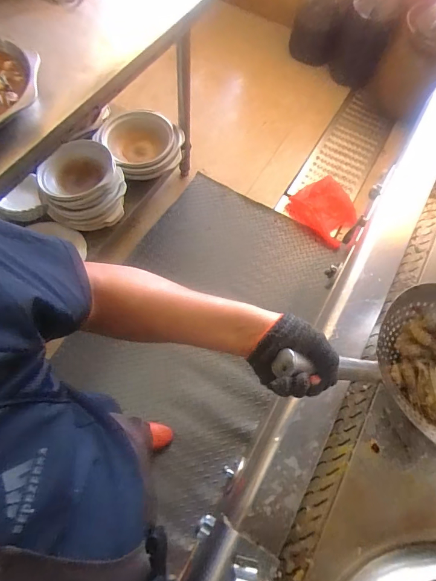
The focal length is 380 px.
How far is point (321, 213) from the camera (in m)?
1.659
